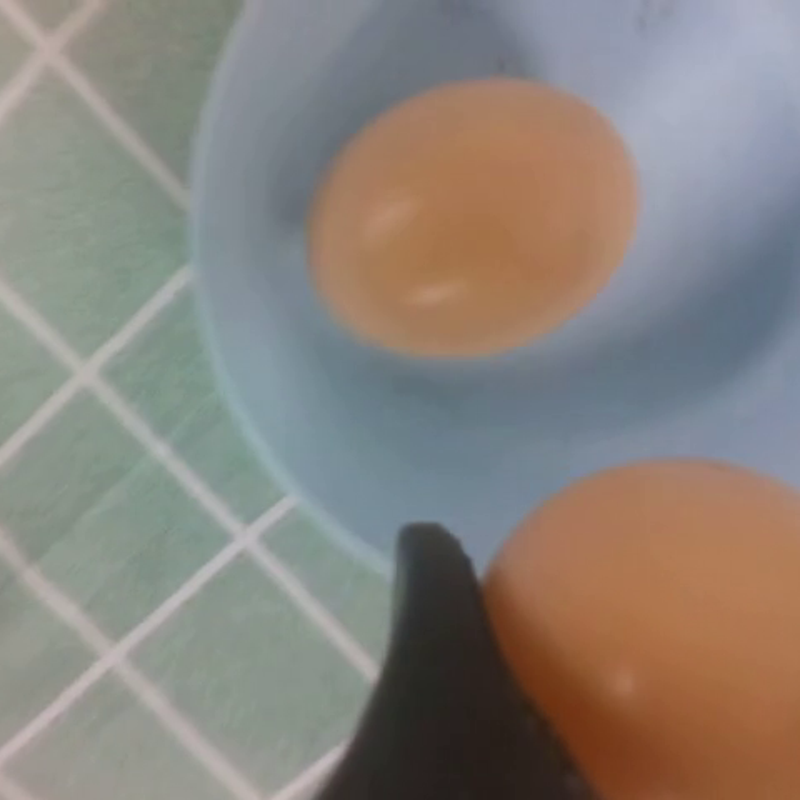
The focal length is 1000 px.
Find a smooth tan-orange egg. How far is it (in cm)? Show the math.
Position in the image: (474, 215)
Opposite edges: (312, 217), (634, 217)
Apparent span = 634 - 312 = 322 px
Physical span ≈ 5.4 cm
Distance from the camera = focal length × physical span / apparent span = 1000 × 5.4 / 322 = 16.8 cm
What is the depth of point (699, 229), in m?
0.185
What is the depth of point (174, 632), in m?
0.222
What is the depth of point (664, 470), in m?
0.112
